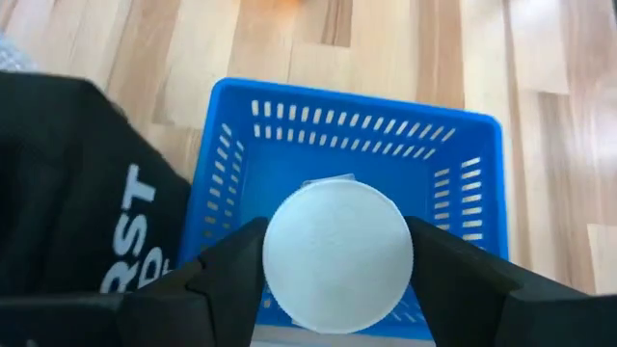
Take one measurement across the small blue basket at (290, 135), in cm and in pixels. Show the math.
True size ~ 15.3 cm
Edges: (196, 171), (503, 165)
Size in pixels = sqrt((503 - 196)**2 + (171 - 165)**2) = 307 px
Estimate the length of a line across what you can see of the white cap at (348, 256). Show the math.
True size ~ 4.4 cm
Edges: (263, 256), (413, 256)
Size in pixels = 413 - 263 = 150 px
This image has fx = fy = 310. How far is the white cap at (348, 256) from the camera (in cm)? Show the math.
Depth = focal length * true size / size in pixels = 310 * 4.4 / 150 = 9.1 cm
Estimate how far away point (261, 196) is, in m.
0.200
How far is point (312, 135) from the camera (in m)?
0.196
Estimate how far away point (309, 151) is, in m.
0.210
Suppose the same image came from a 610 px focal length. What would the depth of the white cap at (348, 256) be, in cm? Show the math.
Depth = focal length * true size / size in pixels = 610 * 4.4 / 150 = 17.9 cm
